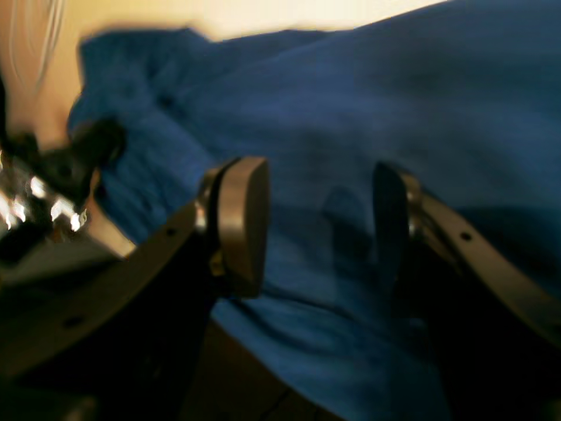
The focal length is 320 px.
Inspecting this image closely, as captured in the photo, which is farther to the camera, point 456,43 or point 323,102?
point 323,102

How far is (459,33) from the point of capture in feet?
0.423

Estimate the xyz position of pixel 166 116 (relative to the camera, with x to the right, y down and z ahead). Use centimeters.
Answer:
(-9.1, -7.6, 27.3)

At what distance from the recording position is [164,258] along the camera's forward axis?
2.98 inches

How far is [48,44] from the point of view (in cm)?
44.5

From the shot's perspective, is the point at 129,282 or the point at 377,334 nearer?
the point at 129,282

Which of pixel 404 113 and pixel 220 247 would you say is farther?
pixel 404 113

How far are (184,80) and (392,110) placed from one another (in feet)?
0.557

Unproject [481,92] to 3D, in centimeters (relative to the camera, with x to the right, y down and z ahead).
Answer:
(8.6, -5.1, 12.8)

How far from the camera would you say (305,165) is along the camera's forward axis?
191 millimetres

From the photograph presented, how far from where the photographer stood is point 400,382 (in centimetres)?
17.5

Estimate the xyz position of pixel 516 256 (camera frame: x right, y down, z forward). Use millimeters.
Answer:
(102, 20, 127)

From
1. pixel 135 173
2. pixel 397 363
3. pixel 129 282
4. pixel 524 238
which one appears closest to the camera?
pixel 129 282

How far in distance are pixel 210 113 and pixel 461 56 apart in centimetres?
16.7

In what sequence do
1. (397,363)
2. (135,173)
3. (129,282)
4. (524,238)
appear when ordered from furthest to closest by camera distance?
(135,173)
(397,363)
(524,238)
(129,282)

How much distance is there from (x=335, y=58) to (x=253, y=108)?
2.49 inches

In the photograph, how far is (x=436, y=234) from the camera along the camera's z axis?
7.8 centimetres

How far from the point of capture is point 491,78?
12.5 cm

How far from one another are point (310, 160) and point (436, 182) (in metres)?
0.073

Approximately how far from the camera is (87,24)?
0.365m

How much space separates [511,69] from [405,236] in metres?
0.095

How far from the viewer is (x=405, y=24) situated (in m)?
0.143

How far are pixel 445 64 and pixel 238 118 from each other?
0.132m
